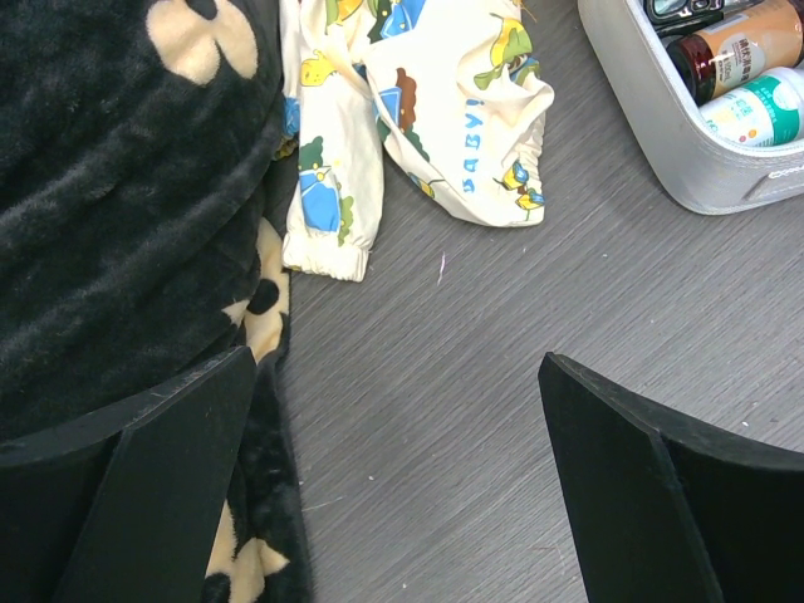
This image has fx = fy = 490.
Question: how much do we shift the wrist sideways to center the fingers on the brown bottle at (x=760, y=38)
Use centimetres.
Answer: right: 21.1

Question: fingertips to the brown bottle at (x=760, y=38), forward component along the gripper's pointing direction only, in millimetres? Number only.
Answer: 221

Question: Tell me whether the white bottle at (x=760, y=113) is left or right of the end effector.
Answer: right

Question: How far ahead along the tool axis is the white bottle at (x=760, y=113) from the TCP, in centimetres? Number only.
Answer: 17.7

